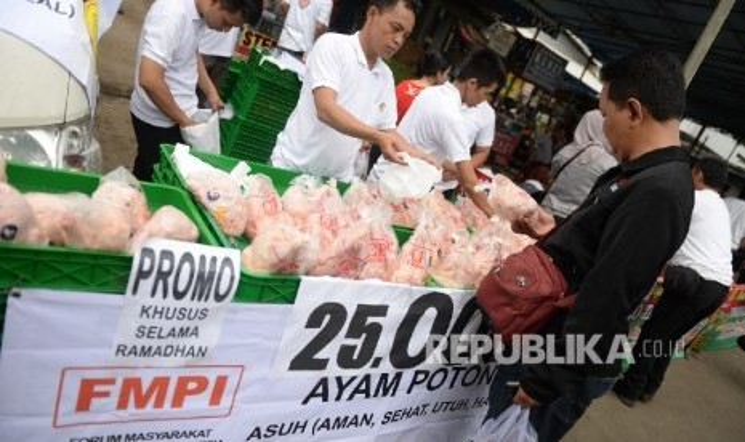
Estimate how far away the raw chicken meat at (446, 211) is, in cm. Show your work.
Edge pixels: (430, 192), (464, 228)
Actual span ~ 29.0 cm
Span in pixels = sqrt((464 - 430)**2 + (228 - 192)**2) = 50 px
Focal length ~ 510 px
Depth = focal length * actual span / span in pixels = 510 * 29.0 / 50 = 295.8 cm
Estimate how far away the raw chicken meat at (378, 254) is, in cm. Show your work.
Edge pixels: (388, 221), (374, 279)
Actual span ~ 25.6 cm
Span in pixels = sqrt((388 - 374)**2 + (279 - 221)**2) = 60 px
Depth = focal length * actual span / span in pixels = 510 * 25.6 / 60 = 217.6 cm
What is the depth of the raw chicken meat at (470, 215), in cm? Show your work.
Edge pixels: (459, 197), (484, 225)
Actual span ~ 25.3 cm
Span in pixels = sqrt((484 - 459)**2 + (225 - 197)**2) = 38 px
Depth = focal length * actual span / span in pixels = 510 * 25.3 / 38 = 339.6 cm
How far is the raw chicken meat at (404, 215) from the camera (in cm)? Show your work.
Edge pixels: (406, 198), (406, 228)
Actual span ~ 16.2 cm
Span in pixels = 228 - 198 = 30 px
Depth = focal length * actual span / span in pixels = 510 * 16.2 / 30 = 275.4 cm
